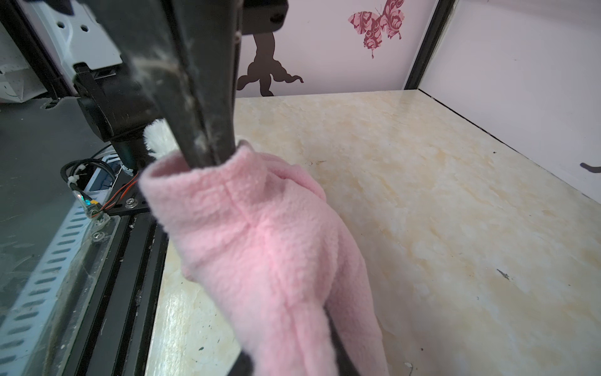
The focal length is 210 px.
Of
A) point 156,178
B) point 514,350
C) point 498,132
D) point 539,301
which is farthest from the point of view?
point 498,132

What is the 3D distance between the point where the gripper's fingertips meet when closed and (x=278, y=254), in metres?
0.043

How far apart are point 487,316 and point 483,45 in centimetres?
62.9

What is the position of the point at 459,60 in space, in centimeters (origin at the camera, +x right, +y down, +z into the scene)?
(48.3, -31.7, 60.7)

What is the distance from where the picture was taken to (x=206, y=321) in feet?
0.700

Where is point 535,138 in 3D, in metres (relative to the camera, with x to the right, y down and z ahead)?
(0.544, -0.082, 0.469)

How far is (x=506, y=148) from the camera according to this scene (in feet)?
1.563

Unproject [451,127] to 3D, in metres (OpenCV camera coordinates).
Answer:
(0.403, -0.118, 0.530)

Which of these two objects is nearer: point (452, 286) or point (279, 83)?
point (452, 286)

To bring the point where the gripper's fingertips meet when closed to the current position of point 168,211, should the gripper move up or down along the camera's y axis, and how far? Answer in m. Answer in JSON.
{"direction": "up", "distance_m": 0.041}

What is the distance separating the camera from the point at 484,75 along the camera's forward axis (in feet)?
1.809

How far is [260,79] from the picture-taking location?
628 millimetres

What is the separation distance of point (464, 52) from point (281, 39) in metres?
0.517

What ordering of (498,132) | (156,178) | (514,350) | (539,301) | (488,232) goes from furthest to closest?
(498,132) > (488,232) > (539,301) > (514,350) > (156,178)

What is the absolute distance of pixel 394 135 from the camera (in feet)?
1.602

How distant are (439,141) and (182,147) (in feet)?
1.854

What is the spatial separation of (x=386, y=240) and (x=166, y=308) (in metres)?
0.275

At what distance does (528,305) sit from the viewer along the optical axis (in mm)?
243

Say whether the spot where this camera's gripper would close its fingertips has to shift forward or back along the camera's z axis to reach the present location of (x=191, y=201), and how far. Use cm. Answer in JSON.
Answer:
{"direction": "back", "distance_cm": 3.3}

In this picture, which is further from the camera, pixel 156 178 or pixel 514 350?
pixel 514 350

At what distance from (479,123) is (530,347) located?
0.534m

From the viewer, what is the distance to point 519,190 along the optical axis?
0.382m

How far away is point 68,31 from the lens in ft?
0.723

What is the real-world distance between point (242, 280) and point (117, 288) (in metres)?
0.258

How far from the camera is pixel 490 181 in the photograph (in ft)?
1.292

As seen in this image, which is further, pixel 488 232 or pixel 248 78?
pixel 248 78

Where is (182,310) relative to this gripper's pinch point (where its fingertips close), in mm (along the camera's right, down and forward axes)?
(-112, 78, 125)
